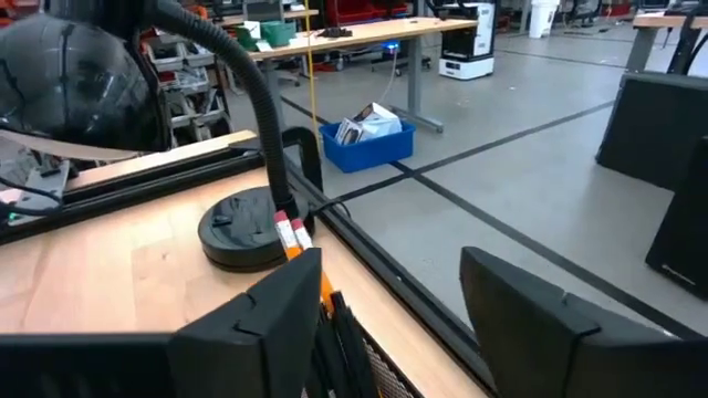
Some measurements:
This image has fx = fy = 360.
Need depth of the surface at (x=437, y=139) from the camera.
Its depth is about 9 ft.
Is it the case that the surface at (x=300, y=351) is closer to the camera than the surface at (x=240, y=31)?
yep
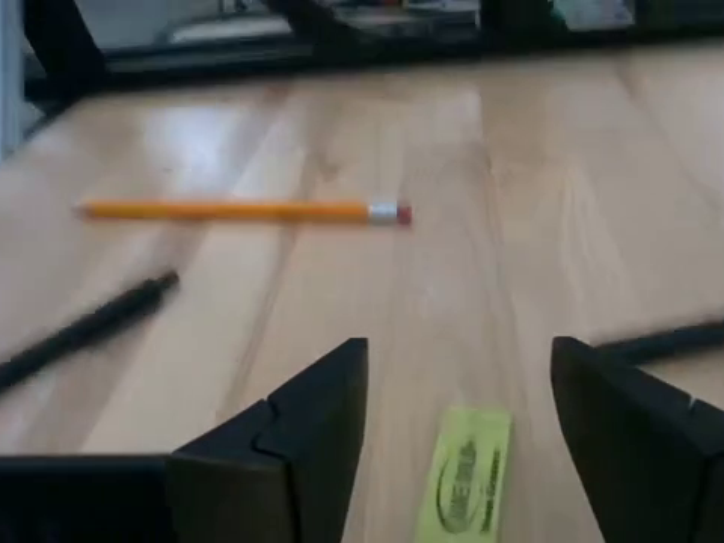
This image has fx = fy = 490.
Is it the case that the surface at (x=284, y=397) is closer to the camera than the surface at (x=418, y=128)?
yep
